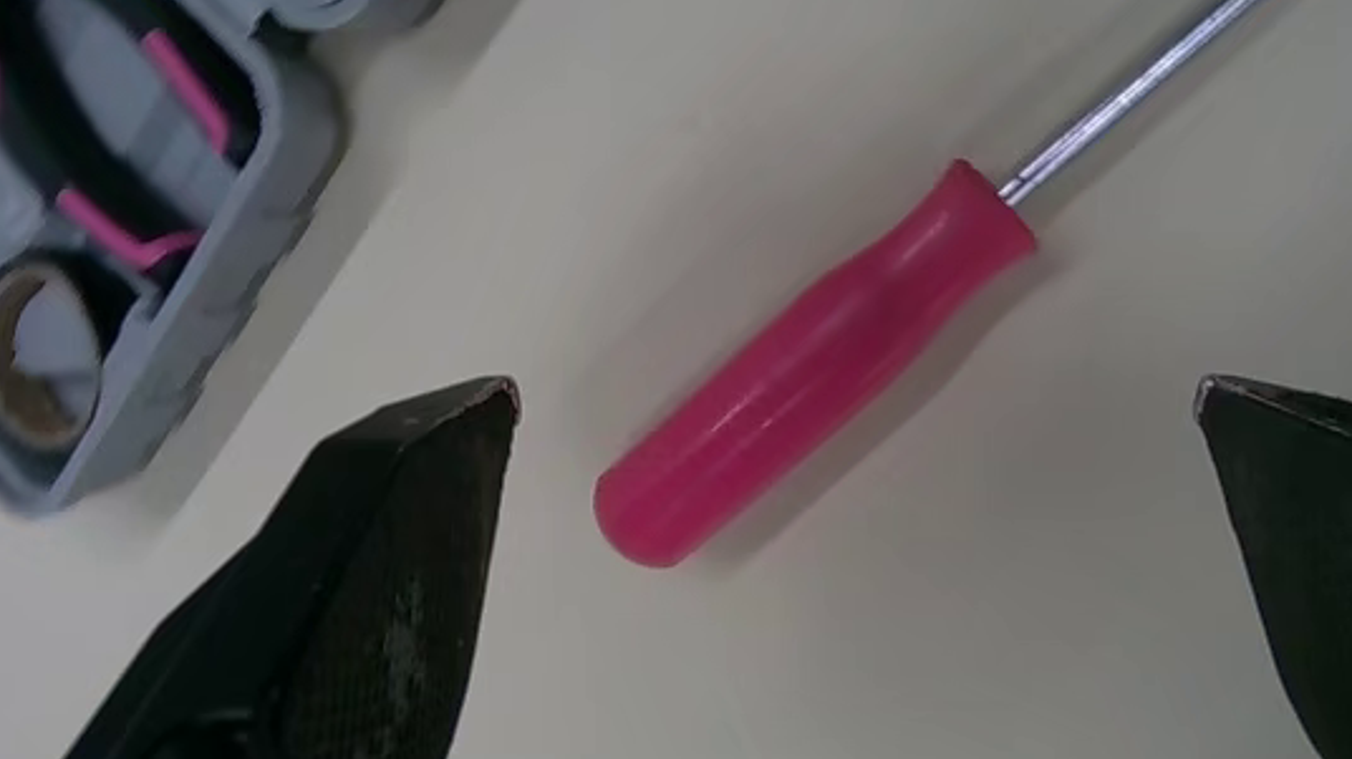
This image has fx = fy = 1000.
Guess how far the pink screwdriver handle located at [848, 336] is from the lens. Tell me briefly. 15.6 centimeters from the camera.
How long is the pink screwdriver handle located at [848, 336] please? Tell me briefly. Around 8.7 centimeters long.
The pink screwdriver handle located at [848, 336] — how wide is it in reality? Tell me briefly. 2.0 centimeters or so.
